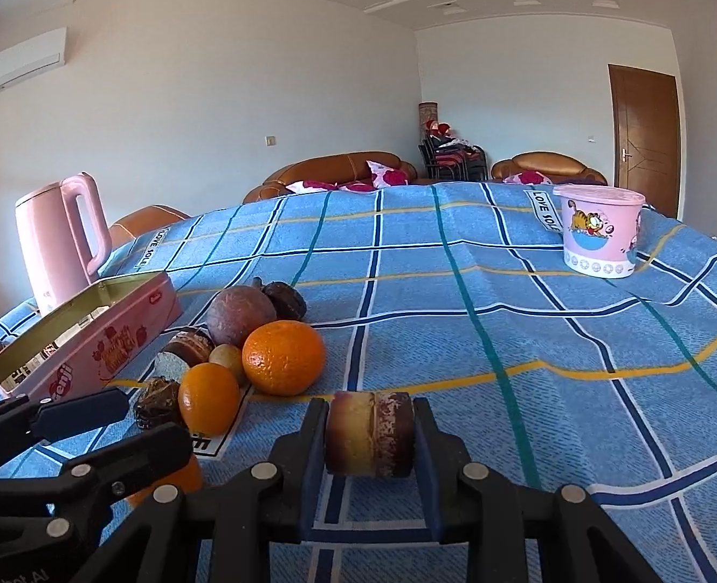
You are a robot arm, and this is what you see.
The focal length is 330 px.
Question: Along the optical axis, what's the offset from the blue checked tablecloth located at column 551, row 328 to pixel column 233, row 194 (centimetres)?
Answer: 233

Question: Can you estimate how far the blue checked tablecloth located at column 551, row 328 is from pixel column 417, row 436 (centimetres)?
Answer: 15

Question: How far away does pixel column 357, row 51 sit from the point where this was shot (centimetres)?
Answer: 309

